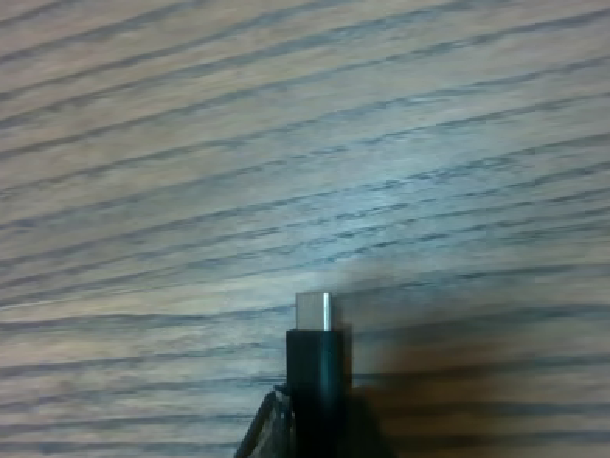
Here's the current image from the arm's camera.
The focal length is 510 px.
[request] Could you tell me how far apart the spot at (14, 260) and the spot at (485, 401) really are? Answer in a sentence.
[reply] Going straight from the spot at (14, 260) to the spot at (485, 401) covers 107 millimetres.
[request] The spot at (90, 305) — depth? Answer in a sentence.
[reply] The distance between the lens and the spot at (90, 305) is 113 millimetres.
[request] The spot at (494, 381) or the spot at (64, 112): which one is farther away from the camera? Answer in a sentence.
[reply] Out of the spot at (494, 381) and the spot at (64, 112), the one further from the camera is the spot at (64, 112).
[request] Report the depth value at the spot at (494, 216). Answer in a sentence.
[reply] The spot at (494, 216) lies at roughly 103 millimetres from the camera.
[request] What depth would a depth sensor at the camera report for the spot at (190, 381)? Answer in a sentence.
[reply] Seen from the camera, the spot at (190, 381) lies at a depth of 106 millimetres.
